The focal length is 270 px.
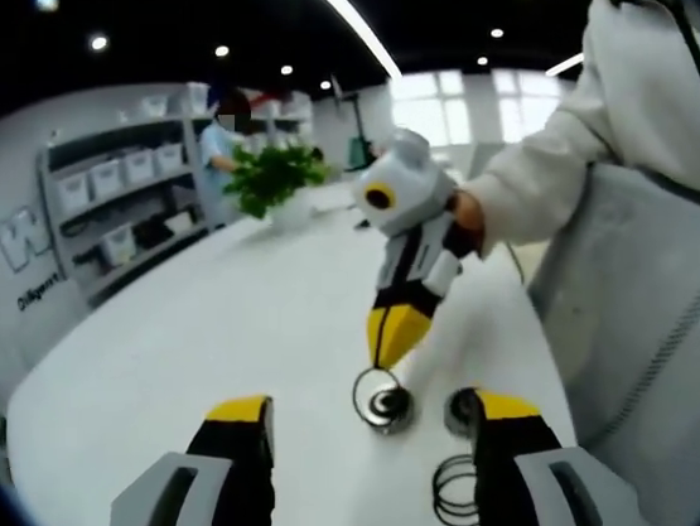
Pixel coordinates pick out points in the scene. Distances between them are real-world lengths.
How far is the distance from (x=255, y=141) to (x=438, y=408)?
3.790 meters

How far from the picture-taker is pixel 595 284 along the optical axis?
192 mm

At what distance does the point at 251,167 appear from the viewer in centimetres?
78.3

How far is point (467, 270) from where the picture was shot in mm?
395

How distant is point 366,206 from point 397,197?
0.033 m

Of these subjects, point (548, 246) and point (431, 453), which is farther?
point (548, 246)

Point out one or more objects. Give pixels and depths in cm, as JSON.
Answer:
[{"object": "wheel", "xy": [390, 411], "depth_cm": 18.0}]

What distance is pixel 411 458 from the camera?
154 mm

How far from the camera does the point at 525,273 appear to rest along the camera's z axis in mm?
347

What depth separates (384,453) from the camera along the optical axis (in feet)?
0.536

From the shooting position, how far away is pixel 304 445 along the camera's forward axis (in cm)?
18.1

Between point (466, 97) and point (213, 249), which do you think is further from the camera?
point (466, 97)

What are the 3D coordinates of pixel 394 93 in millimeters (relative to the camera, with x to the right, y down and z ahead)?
(778, -3202, 4288)

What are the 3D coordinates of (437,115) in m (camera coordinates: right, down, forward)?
(1.540, -2.716, 4.177)

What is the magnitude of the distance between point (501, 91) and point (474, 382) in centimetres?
541.6

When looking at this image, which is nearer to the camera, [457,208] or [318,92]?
[457,208]

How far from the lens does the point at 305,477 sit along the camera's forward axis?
0.153 meters

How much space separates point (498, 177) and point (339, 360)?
26.0 cm
